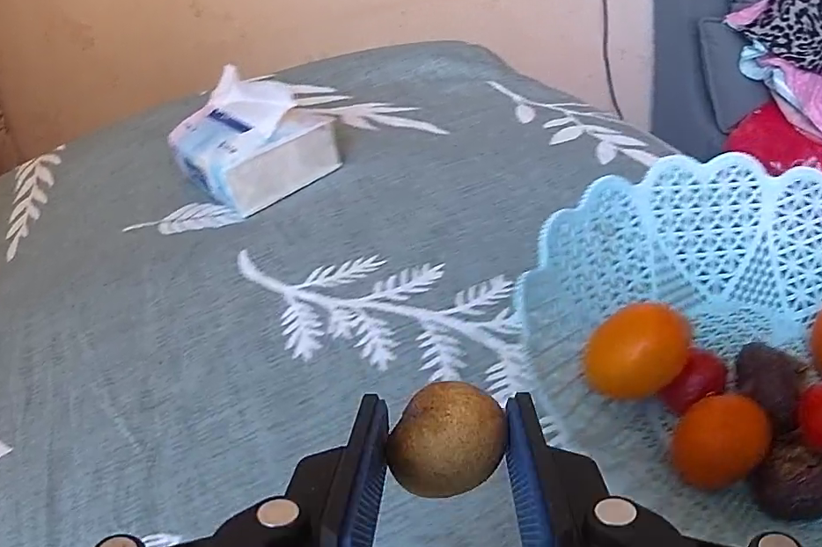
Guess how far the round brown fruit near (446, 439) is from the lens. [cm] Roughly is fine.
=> Depth: 11 centimetres.
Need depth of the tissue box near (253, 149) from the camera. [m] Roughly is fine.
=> Roughly 0.35 metres from the viewpoint.
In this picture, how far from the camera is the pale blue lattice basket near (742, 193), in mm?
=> 256 millimetres or so.
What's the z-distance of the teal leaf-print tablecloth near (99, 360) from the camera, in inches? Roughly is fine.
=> 11 inches or so.
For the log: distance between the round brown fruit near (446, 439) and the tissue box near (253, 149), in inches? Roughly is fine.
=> Approximately 12 inches.
